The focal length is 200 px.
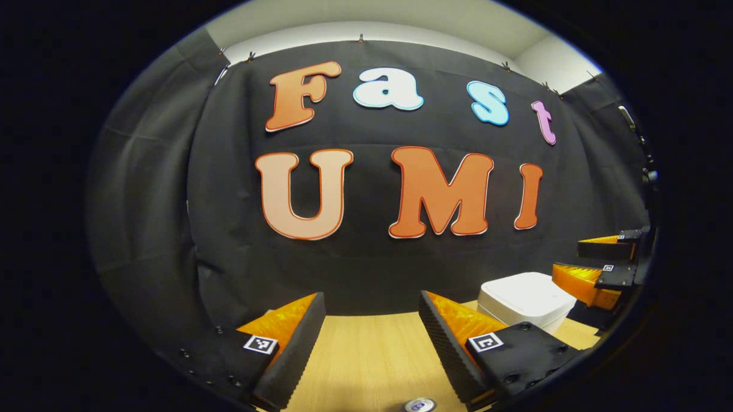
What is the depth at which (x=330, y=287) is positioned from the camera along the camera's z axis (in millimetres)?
596

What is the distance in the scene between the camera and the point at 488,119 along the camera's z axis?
547mm

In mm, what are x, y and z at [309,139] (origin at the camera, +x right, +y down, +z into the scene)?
(-175, -230, 539)

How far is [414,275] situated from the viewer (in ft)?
1.995

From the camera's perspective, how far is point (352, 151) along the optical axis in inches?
21.38

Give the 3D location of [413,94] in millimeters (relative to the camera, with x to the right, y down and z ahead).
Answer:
(158, -436, 542)

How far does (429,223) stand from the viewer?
0.582 meters

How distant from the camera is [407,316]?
62.2 centimetres

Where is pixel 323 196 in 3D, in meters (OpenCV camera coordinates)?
(-0.126, -0.032, 0.554)

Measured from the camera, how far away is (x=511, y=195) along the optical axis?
1.924 feet

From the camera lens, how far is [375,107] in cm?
54.2

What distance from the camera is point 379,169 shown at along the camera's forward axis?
0.550 metres

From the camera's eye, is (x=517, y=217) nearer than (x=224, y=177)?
No

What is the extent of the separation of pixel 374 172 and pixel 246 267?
0.578m

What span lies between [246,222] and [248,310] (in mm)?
406

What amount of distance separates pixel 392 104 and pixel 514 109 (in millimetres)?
566

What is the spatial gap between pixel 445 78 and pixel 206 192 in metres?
0.980

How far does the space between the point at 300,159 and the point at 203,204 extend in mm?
384

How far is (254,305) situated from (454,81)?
1254 mm
